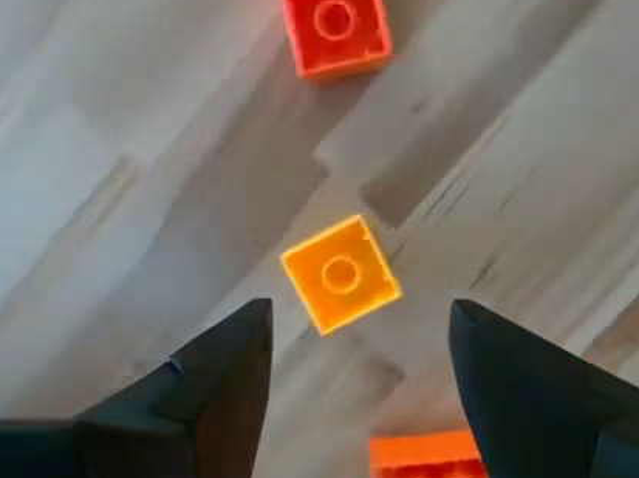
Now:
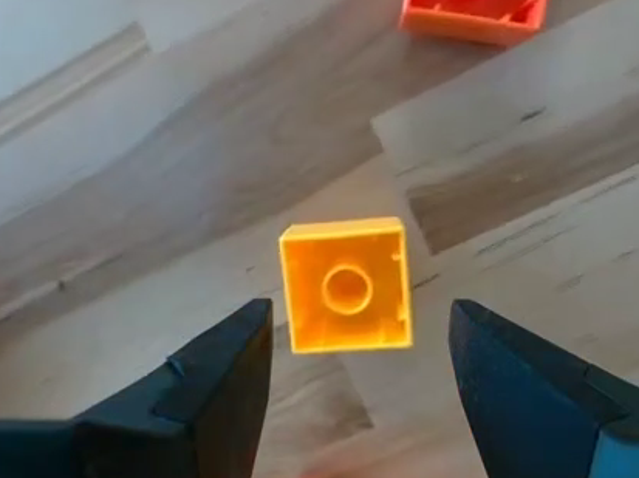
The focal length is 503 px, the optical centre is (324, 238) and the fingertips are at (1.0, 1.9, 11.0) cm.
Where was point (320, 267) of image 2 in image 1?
[316, 267]
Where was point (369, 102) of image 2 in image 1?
[306, 142]
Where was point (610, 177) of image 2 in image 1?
[491, 124]
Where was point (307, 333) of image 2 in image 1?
[326, 317]
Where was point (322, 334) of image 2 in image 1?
[337, 314]
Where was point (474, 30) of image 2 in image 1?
[351, 69]
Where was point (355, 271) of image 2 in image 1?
[341, 259]
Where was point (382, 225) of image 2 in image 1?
[348, 220]
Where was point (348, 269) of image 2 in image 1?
[337, 260]
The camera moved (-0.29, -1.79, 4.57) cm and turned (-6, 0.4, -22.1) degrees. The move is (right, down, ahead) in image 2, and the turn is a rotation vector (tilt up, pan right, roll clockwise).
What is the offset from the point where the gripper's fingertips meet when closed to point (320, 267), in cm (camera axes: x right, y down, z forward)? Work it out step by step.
Same point in image 1: (316, 267)
Lens distortion: small
Without the rotation = (316, 267) rotated by (6, -0.4, 22.1) degrees = (312, 210)
Shift in y = 210 - 267 = -57 px
Pixels from centre = 210 - 238 = -28 px
Depth = (focal length * move down - pixels from centre * move ahead) / shift = (503 * (-1.79) - (-28) * 4.57) / (-57) = (-900.37 - (-127.96)) / (-57) = -772.41 / (-57) = 13.6 cm
Right of the camera = (x - centre x) * depth / focal length = (320 - 324) * 13.6 / 503 = -0.1 cm
Down from the camera = (y - centre y) * depth / focal length = (267 - 238) * 13.6 / 503 = 0.8 cm
From the fingertips = (right, down, depth) - fingertips = (-0.1, 0.8, 13.6) - (1.0, 1.9, 11.0) = (-1.1, -1.1, 2.6) cm
Would closing now pinch that exact spot? no
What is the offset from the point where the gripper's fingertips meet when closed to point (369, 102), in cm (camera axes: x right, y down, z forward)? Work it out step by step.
Same point in image 1: (306, 142)
Lens distortion: small
Without the rotation = (306, 142) rotated by (6, -0.4, 22.1) degrees = (351, 87)
Shift in x = 351 - 369 = -18 px
Pixels from centre = 351 - 324 = 27 px
Depth = (focal length * move right - pixels from centre * move ahead) / shift = (503 * (-0.29) - 27 * 4.57) / (-18) = (-145.87 - 123.39) / (-18) = -269.26 / (-18) = 15.0 cm
Right of the camera = (x - centre x) * depth / focal length = (369 - 324) * 15.0 / 503 = 1.3 cm
Down from the camera = (y - centre y) * depth / focal length = (102 - 238) * 15.0 / 503 = -4.1 cm
From the fingertips = (right, down, depth) - fingertips = (1.3, -4.1, 15.0) - (1.0, 1.9, 11.0) = (0.3, -6.0, 4.0) cm
Would closing now pinch that exact spot? no
